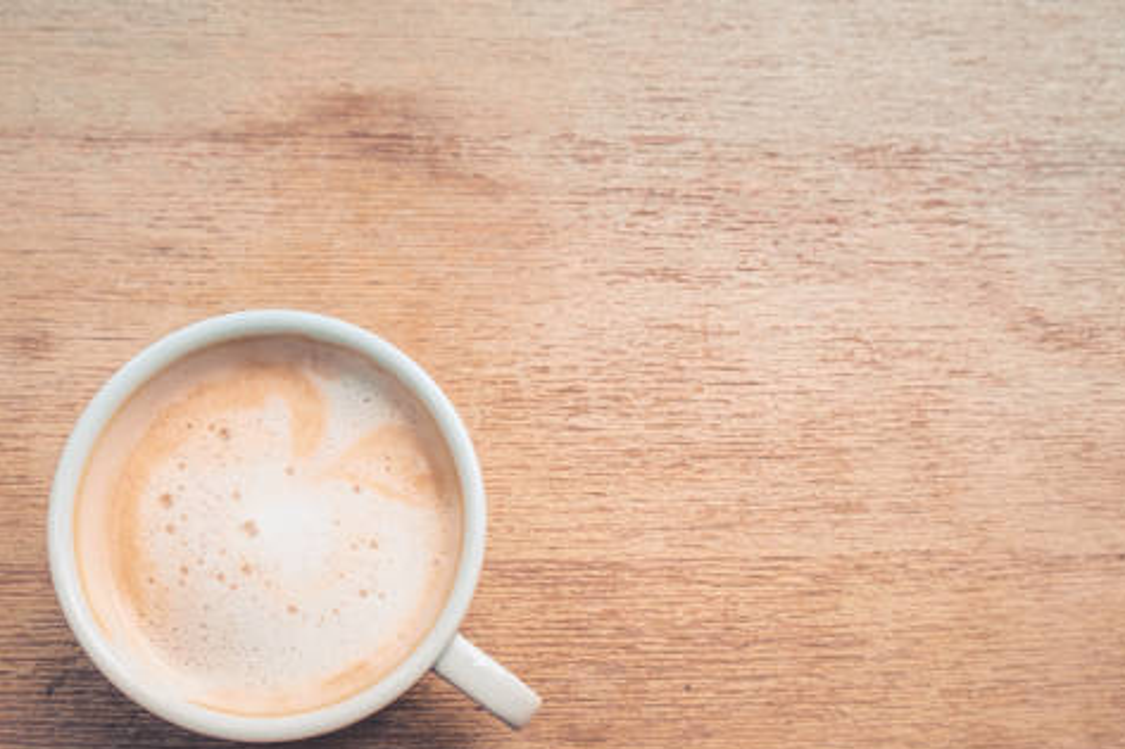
the spot at (8, 548) or the white ceramic mug in front ... white ceramic mug
camera-to-cup handle distance (millimeters) ... 250
estimated depth of the spot at (591, 702) (millimeters) ... 282
depth reading for the coffee crema (millimeters) ... 254
Distance (the white ceramic mug near (374, 695), the spot at (8, 548)) (millimeters) ... 105
